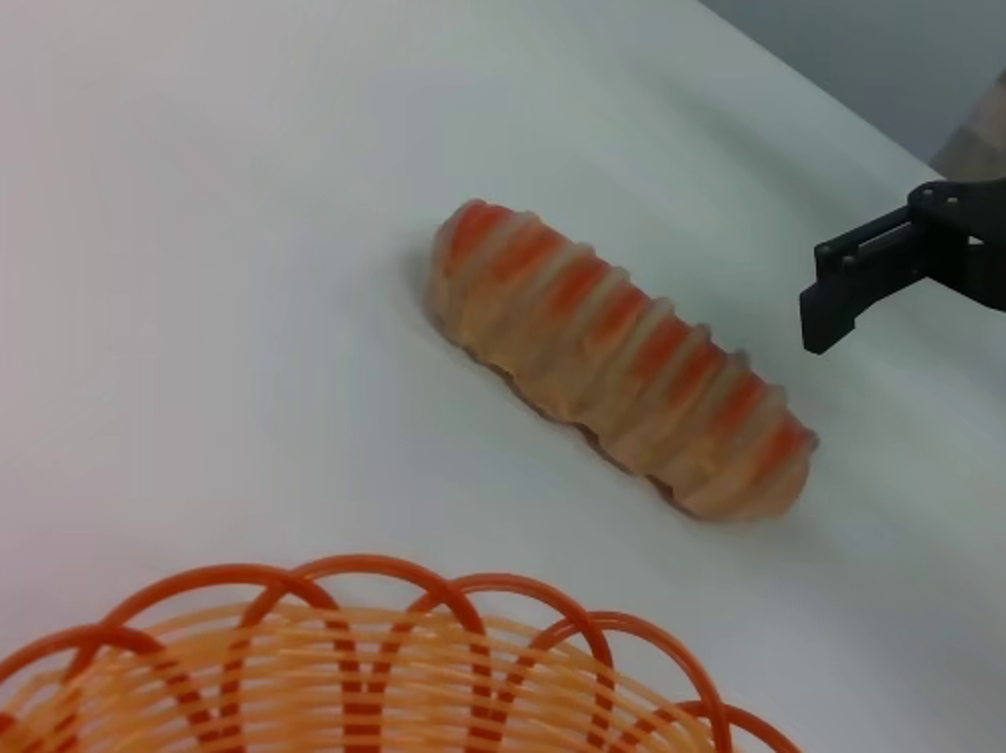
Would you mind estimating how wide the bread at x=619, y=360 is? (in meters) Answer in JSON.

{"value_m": 0.049}

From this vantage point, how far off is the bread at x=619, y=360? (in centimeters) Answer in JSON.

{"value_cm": 36.8}

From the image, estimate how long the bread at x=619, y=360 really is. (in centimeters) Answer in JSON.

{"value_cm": 13.6}

